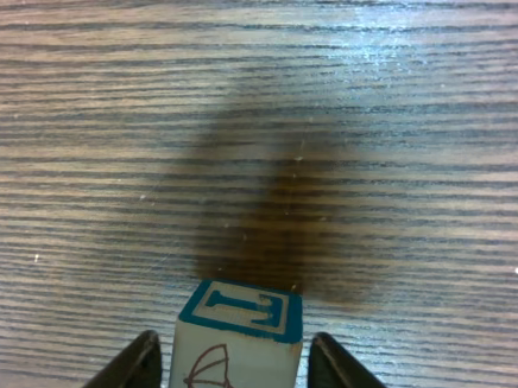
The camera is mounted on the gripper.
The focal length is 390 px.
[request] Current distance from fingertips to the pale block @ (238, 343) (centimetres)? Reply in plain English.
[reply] The gap between the jaw tips and the pale block @ (238, 343) is about 1.4 centimetres.
